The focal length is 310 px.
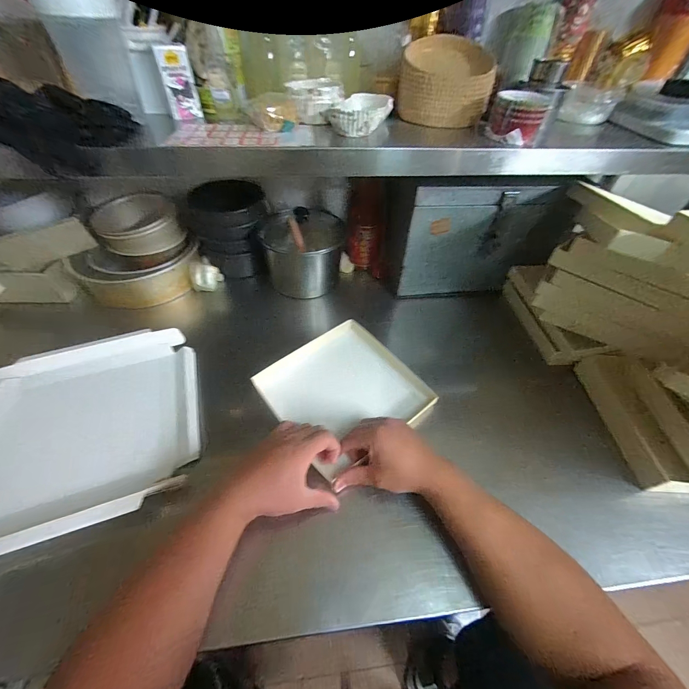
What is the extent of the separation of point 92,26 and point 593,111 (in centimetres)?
80.3

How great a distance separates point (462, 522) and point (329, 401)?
0.847 ft

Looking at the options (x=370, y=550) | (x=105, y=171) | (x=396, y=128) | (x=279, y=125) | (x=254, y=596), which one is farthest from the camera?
(x=105, y=171)

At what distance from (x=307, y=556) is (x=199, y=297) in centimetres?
57.4

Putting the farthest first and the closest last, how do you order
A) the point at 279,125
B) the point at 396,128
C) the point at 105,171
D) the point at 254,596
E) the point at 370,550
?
the point at 105,171 > the point at 396,128 > the point at 279,125 > the point at 370,550 > the point at 254,596

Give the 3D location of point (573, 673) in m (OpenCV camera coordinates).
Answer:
(0.212, 0.304, 0.286)

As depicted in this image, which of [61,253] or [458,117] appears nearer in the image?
[458,117]

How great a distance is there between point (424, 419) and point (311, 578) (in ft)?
0.946

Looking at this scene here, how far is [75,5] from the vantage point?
383 millimetres

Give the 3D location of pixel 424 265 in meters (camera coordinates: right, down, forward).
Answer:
(0.170, -0.166, 0.654)

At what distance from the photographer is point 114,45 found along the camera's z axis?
43.4 centimetres

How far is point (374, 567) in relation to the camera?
1.320ft

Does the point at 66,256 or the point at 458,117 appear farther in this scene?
the point at 66,256

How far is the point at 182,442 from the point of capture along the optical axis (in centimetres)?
46.2

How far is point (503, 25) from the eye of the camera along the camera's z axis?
0.567 meters

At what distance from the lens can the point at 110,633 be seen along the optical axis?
284mm

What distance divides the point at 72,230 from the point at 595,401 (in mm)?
1038

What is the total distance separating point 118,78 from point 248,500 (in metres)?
0.616

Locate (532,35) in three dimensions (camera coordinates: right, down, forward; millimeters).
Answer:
(335, -550, 552)

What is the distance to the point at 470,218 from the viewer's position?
0.590 m

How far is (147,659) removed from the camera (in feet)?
0.927

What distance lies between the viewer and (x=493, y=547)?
1.135 ft

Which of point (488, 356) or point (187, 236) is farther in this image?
point (187, 236)
